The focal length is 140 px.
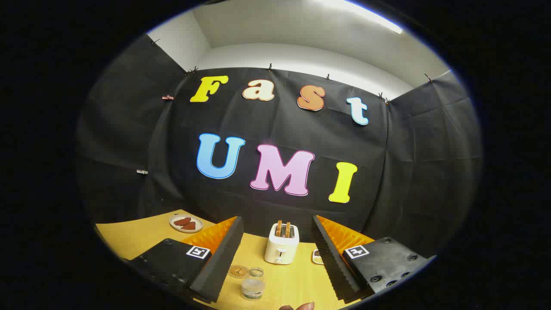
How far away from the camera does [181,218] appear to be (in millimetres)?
634

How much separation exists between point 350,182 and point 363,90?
896 mm

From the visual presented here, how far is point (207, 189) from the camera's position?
2.655ft

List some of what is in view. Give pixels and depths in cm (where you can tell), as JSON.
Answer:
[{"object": "round coaster", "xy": [237, 271]}, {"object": "yellow tabletop", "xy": [129, 241]}, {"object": "pale toaster", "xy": [282, 243], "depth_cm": 43.0}, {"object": "small plate", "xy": [317, 257]}, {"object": "clear glass cup", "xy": [253, 284]}]

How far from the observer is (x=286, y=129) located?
85.2 cm

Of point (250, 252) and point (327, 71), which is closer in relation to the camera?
point (250, 252)

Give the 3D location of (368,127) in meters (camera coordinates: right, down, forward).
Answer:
(0.646, -0.278, 0.853)

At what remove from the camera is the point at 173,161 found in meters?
0.843

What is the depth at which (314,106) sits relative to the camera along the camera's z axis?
0.884 meters

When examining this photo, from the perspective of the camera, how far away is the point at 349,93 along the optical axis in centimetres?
90.1

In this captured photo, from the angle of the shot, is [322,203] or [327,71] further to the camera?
[327,71]

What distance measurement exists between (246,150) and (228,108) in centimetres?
38.5

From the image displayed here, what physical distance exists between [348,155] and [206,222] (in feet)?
3.387

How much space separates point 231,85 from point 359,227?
1529 mm

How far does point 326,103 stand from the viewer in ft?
2.902

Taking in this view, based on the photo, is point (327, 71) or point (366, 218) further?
point (327, 71)

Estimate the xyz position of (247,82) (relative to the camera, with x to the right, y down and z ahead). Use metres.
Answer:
(-0.247, -0.704, 0.923)

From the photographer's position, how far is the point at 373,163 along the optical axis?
0.811m
